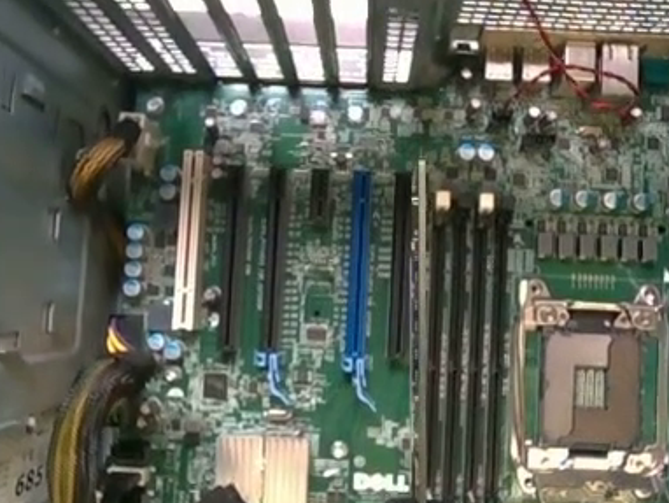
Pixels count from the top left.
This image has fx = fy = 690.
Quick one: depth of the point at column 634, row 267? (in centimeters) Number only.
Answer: 33.5
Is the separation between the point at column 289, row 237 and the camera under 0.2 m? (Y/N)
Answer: N
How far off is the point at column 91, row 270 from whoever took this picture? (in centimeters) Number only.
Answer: 32.5
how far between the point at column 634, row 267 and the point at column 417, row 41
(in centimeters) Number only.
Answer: 15.7
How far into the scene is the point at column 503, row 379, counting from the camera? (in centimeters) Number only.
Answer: 33.2
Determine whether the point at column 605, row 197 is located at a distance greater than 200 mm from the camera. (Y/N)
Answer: Y
